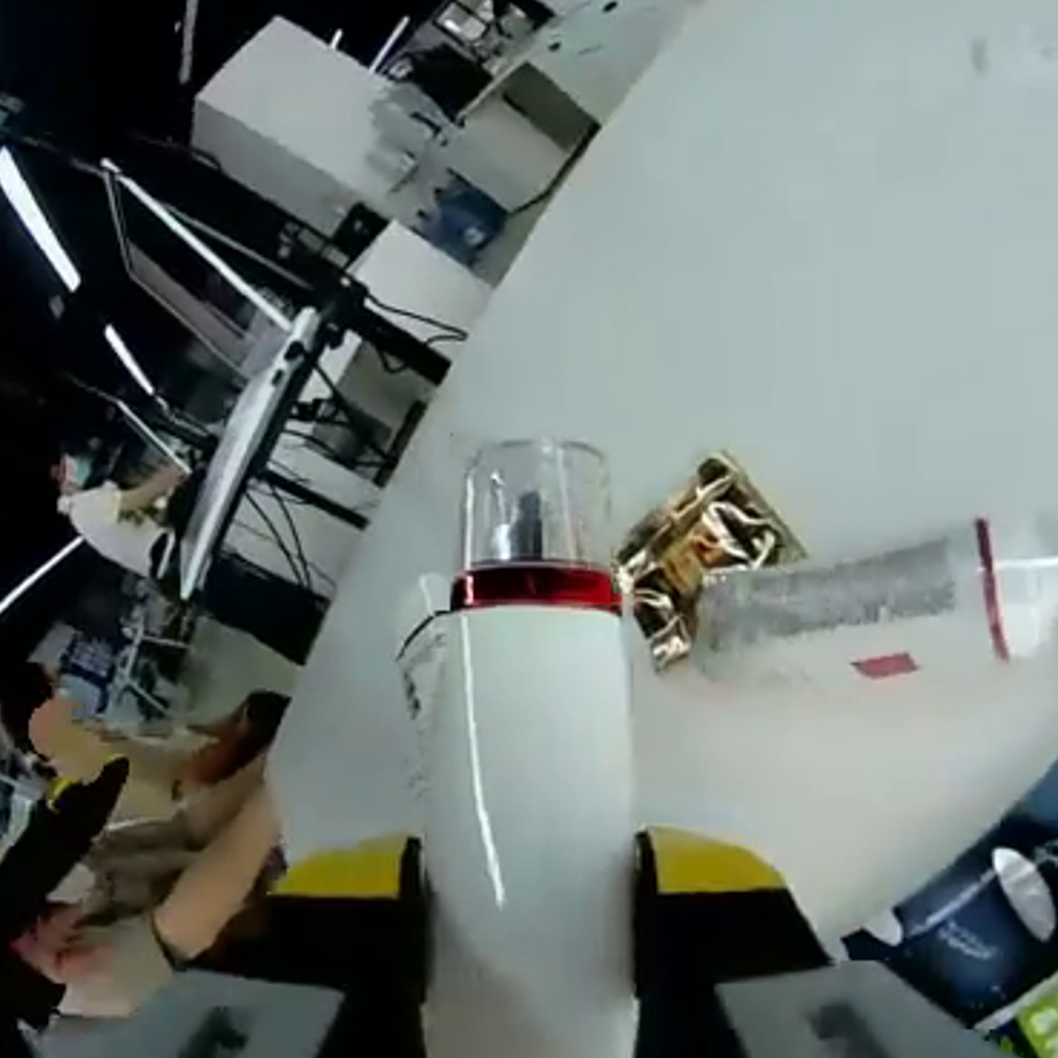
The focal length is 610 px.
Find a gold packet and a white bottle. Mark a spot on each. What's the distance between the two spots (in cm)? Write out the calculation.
Gold packet: at (718, 526), depth ≈ 20.3 cm
White bottle: at (973, 597), depth ≈ 10.1 cm
Gap in the image plane ≈ 3.4 cm
Depth gap = 20.3 - 10.1 = 10.2 cm
Distance = √(gap in the image plane² + depth gap²) = √(3.4² + 10.2²) = 10.8 cm
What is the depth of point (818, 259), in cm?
21.3
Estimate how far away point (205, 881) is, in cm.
55.6
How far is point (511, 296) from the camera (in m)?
0.475
